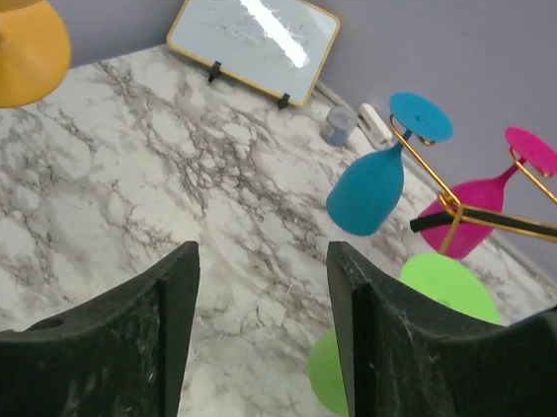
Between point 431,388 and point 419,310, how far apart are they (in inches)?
0.98

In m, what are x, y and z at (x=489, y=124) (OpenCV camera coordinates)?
(0.383, -0.153, 0.696)

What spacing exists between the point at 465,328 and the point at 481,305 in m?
0.229

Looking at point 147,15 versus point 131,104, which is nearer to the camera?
point 131,104

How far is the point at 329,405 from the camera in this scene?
0.352m

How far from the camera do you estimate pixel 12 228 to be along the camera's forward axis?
48.3 centimetres

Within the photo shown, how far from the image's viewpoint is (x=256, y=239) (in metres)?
0.585

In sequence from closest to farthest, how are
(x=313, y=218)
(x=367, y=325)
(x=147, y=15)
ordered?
(x=367, y=325)
(x=313, y=218)
(x=147, y=15)

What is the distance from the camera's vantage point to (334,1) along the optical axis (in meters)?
0.775

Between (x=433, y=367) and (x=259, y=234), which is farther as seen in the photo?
(x=259, y=234)

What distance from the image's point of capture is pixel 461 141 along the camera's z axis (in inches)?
29.35

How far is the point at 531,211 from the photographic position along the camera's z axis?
722 mm

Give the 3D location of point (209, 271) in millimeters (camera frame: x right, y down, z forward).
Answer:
(-93, 86, 532)

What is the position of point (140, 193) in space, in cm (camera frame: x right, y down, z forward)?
(-20.1, -2.2, 56.8)

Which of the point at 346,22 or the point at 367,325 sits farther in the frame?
the point at 346,22

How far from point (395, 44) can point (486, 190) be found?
1.308ft

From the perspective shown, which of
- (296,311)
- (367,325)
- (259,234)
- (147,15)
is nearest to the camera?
(367,325)

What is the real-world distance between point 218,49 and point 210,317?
1.696ft

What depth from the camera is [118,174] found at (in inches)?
22.58

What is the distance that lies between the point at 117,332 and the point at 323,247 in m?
0.552

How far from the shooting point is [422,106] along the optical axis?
0.413 m

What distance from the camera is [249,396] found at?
0.457 meters

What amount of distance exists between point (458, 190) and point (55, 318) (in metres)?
0.496
